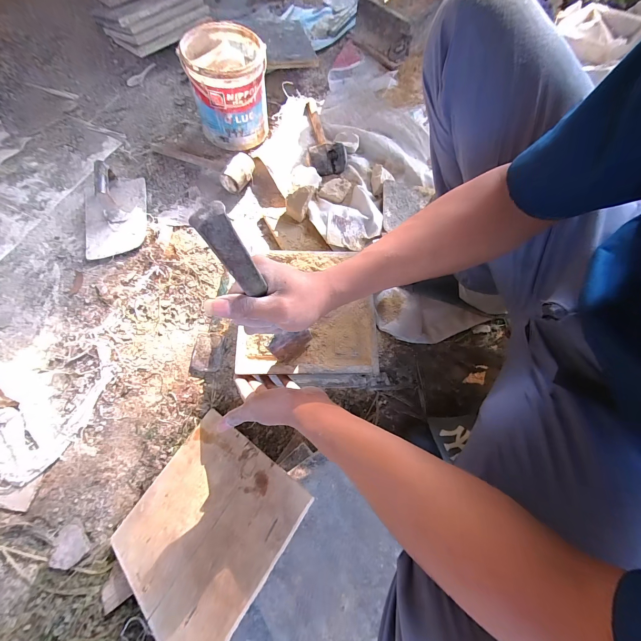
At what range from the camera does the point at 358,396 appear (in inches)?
23.17

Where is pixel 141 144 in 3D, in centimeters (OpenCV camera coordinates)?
(-47.8, -47.0, 79.3)

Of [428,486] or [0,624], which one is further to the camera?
[0,624]

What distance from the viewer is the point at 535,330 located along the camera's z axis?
401 millimetres

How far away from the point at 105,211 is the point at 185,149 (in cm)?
26.6

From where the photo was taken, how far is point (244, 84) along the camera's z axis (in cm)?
66.1

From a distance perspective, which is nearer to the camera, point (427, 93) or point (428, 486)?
point (428, 486)

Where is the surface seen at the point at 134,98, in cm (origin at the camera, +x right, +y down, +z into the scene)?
(-52.9, -63.1, 84.2)

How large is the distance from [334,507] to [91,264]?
69.8cm

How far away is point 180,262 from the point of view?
2.152ft

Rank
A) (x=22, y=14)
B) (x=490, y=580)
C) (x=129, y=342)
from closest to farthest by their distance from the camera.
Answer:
1. (x=490, y=580)
2. (x=129, y=342)
3. (x=22, y=14)

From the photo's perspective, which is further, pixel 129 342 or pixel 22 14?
pixel 22 14

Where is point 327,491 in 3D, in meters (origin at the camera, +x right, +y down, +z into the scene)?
(0.010, 0.266, 0.461)

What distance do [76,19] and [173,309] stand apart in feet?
3.602

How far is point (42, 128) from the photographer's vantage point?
0.801 meters

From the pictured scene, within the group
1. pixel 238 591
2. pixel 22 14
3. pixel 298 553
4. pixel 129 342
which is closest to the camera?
pixel 238 591

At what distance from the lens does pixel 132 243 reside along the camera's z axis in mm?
674

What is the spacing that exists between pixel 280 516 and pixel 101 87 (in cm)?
119.0

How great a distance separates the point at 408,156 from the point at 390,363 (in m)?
0.586

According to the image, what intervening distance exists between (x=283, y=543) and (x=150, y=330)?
1.533ft

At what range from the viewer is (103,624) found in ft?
1.426

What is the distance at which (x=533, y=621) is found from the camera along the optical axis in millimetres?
170

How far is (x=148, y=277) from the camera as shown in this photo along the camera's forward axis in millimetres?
638
